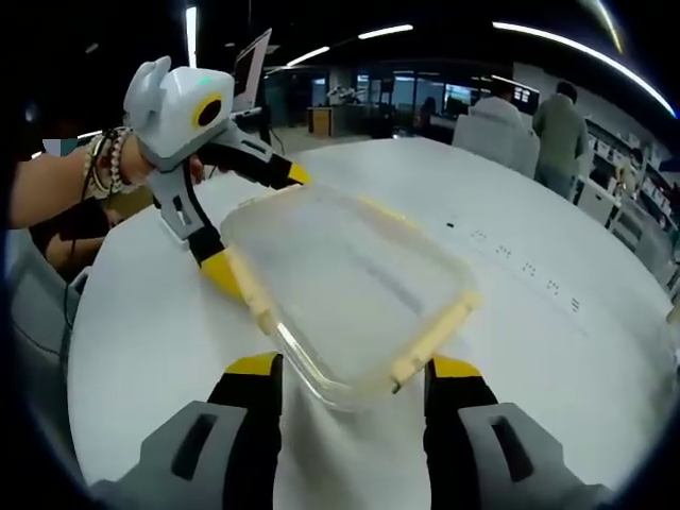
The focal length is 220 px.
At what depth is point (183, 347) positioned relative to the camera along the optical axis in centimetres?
14.5

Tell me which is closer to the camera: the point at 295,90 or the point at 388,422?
the point at 388,422

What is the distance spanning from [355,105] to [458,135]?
454.5 cm

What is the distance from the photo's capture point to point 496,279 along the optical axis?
0.207 meters

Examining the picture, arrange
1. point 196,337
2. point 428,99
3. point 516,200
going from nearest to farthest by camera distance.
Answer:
1. point 196,337
2. point 516,200
3. point 428,99

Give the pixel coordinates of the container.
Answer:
(345, 292)

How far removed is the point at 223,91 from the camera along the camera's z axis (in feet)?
0.327

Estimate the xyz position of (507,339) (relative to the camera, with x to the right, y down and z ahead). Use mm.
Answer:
(138, 70, 152)

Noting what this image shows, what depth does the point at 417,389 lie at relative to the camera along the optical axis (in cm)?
12.9

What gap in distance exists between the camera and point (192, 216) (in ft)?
0.446

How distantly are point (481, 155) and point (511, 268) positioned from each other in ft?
3.225

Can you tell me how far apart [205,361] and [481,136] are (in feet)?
4.179

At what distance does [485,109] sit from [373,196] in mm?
1771

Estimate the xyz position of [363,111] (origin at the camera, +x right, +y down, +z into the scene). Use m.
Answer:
(0.338, -3.431, 4.396)

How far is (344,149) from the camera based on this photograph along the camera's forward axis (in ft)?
2.049

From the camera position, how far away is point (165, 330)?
0.154 meters

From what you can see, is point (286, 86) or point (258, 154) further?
point (286, 86)

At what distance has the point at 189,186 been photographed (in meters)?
0.135
